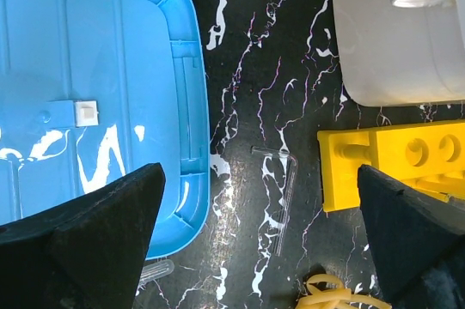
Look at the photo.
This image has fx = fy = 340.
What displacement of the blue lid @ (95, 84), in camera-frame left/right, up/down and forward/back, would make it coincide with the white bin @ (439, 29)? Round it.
0.24 m right, 0.02 m up, 0.07 m back
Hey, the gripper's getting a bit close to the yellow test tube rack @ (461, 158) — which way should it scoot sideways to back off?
left
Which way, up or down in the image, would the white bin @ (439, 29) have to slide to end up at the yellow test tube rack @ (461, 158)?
down
